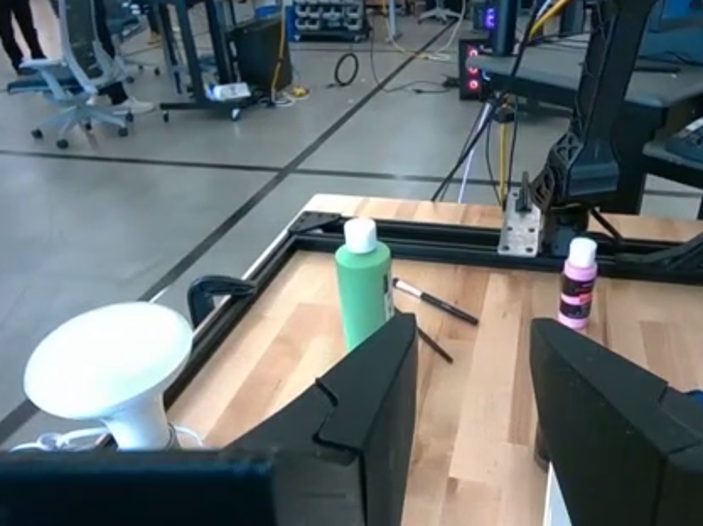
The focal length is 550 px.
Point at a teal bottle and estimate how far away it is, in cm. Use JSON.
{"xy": [361, 257], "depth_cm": 47.9}
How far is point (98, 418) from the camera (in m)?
0.312
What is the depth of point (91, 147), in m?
3.447
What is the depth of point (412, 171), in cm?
307.4
